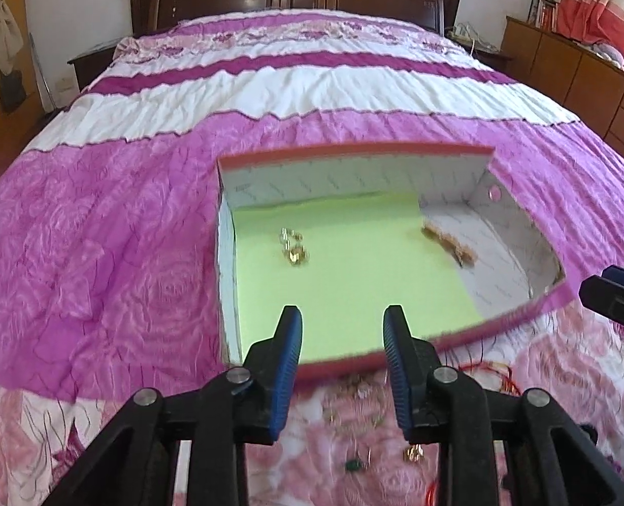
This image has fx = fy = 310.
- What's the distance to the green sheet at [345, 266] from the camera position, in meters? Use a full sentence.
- The green sheet at [345, 266] sits 0.271 meters from the camera.
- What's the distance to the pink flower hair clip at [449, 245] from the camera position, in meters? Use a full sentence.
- The pink flower hair clip at [449, 245] sits 0.279 meters from the camera.
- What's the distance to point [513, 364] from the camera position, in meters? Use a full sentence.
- Point [513, 364] sits 0.204 meters from the camera.
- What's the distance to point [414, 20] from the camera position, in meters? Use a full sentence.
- Point [414, 20] sits 1.383 meters from the camera.
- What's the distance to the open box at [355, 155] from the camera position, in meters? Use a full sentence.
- The open box at [355, 155] sits 0.258 meters from the camera.
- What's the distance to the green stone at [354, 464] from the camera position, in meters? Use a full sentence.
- The green stone at [354, 464] sits 0.167 meters from the camera.
